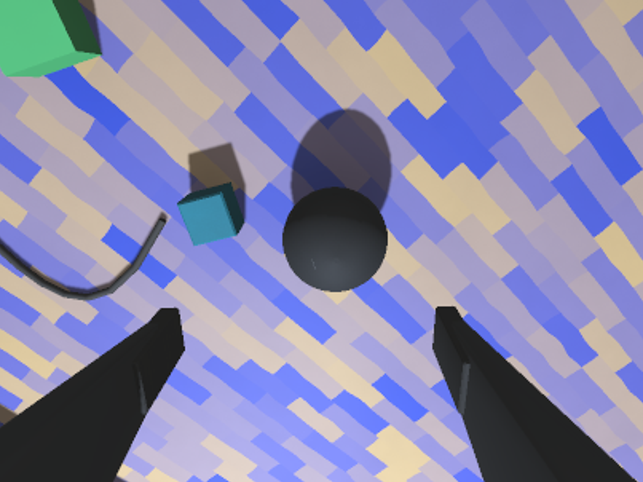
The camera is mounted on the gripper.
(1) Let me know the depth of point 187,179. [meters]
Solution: Depth: 0.274 m.
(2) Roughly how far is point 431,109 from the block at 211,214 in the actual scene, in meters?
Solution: Looks like 0.152 m.
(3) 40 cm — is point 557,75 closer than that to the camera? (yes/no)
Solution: Yes
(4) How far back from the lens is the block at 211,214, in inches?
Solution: Depth: 9.9 in.
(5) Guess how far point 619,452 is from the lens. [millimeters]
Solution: The camera is 357 mm from point 619,452.
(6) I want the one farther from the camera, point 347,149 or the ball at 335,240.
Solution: Probably point 347,149.
